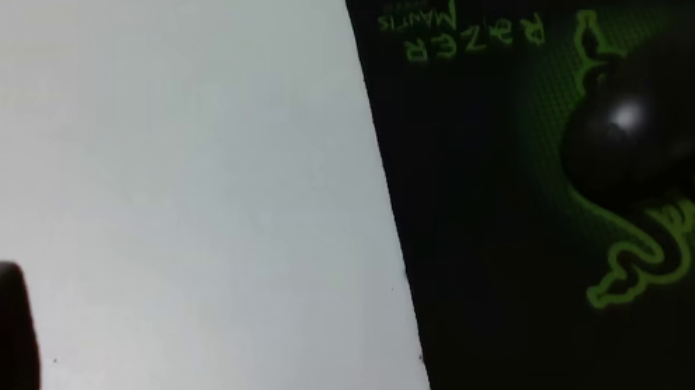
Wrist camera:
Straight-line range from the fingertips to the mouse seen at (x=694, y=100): 27.8 cm.
